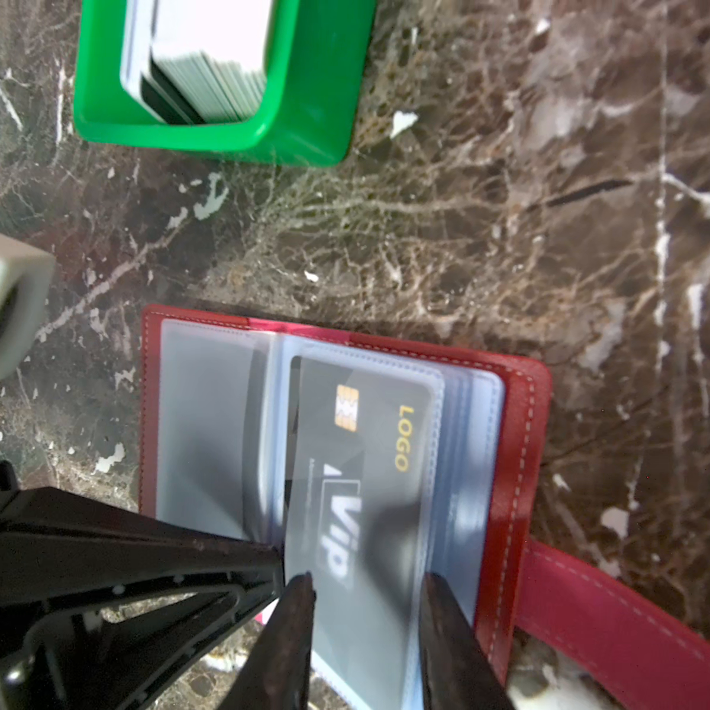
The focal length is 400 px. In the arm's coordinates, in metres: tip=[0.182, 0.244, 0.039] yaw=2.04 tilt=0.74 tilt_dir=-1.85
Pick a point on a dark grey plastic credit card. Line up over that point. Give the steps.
Dark grey plastic credit card: at (364, 454)
Going straight down, the gripper lands at: (379, 578)
Gap right in the picture ≈ -0.004 m
Gap up in the picture ≈ 0.029 m
Picture right, in the arm's axes = (cos(yaw), sin(yaw)) = (cos(2.04), sin(2.04)) = (-0.452, 0.892)
Picture up, in the arm's axes = (-sin(yaw), cos(yaw)) = (-0.892, -0.452)
Move = gap right × picture right + gap up × picture up = -0.004 × (-0.452, 0.892) + 0.029 × (-0.892, -0.452) = (-0.024, -0.017) m
Target = tip + move = (0.182, 0.244) + (-0.024, -0.017) = (0.158, 0.227) m
Distance to move = √((-0.024)² + (-0.017)²) = 0.029 m
Already lined up (within 0.02 m)? 0.029 ≥ 0.02, so no
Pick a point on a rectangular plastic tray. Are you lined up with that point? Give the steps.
Rectangular plastic tray: at (308, 93)
Going straight down, the gripper lands at: (379, 578)
Gap right in the picture ≈ -0.013 m
Gap up in the picture ≈ 0.115 m
Picture right, in the arm's axes = (cos(yaw), sin(yaw)) = (cos(2.04), sin(2.04)) = (-0.452, 0.892)
Picture up, in the arm's axes = (-sin(yaw), cos(yaw)) = (-0.892, -0.452)
Move = gap right × picture right + gap up × picture up = -0.013 × (-0.452, 0.892) + 0.115 × (-0.892, -0.452) = (-0.097, -0.064) m
Target = tip + move = (0.182, 0.244) + (-0.097, -0.064) = (0.085, 0.180) m
Distance to move = √((-0.097)² + (-0.064)²) = 0.116 m
Lined up (within 0.02 m)? 0.116 ≥ 0.02, so no
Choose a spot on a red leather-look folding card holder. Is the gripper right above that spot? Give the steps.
Red leather-look folding card holder: at (518, 430)
Going straight down, the gripper lands at: (379, 578)
Gap right in the picture ≈ 0.032 m
Gap up in the picture ≈ 0.037 m
Picture right, in the arm's axes = (cos(yaw), sin(yaw)) = (cos(2.04), sin(2.04)) = (-0.452, 0.892)
Picture up, in the arm's axes = (-sin(yaw), cos(yaw)) = (-0.892, -0.452)
Move = gap right × picture right + gap up × picture up = 0.032 × (-0.452, 0.892) + 0.037 × (-0.892, -0.452) = (-0.047, 0.012) m
Target = tip + move = (0.182, 0.244) + (-0.047, 0.012) = (0.135, 0.256) m
Distance to move = √((-0.047)² + 0.012²) = 0.049 m
Lined up (within 0.02 m)? 0.049 ≥ 0.02, so no
